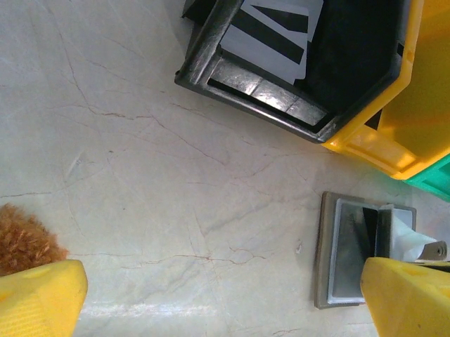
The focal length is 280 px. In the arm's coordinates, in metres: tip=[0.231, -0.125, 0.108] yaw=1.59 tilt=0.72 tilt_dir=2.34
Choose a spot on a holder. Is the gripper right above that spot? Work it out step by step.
Holder: pixel (344, 253)
Spot straight below the gripper: (142, 228)
Gap right in the image: about 0.186 m
Gap up in the image: about -0.044 m
Image right, in the arm's axes = (cos(yaw), sin(yaw)) = (cos(1.59), sin(1.59)) = (-0.019, 1.000)
Image up, in the arm's axes = (-sin(yaw), cos(yaw)) = (-1.000, -0.019)
Move = gap right * image right + gap up * image up = 0.186 * (-0.019, 1.000) + (-0.044) * (-1.000, -0.019) = (0.040, 0.187) m
Target = tip + move = (0.231, -0.125) + (0.040, 0.187) = (0.271, 0.062) m
Distance to move = sqrt(0.040^2 + 0.187^2) = 0.191 m
Lined up (within 0.02 m)? 0.191 >= 0.02, so no
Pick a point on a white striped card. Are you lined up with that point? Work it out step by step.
White striped card: pixel (274, 29)
Spot straight below the gripper: (142, 228)
Gap right in the image: about 0.093 m
Gap up in the image: about 0.140 m
Image right, in the arm's axes = (cos(yaw), sin(yaw)) = (cos(1.59), sin(1.59)) = (-0.019, 1.000)
Image up, in the arm's axes = (-sin(yaw), cos(yaw)) = (-1.000, -0.019)
Move = gap right * image right + gap up * image up = 0.093 * (-0.019, 1.000) + 0.140 * (-1.000, -0.019) = (-0.142, 0.090) m
Target = tip + move = (0.231, -0.125) + (-0.142, 0.090) = (0.089, -0.035) m
Distance to move = sqrt((-0.142)^2 + 0.090^2) = 0.168 m
Lined up (within 0.02 m)? 0.168 >= 0.02, so no
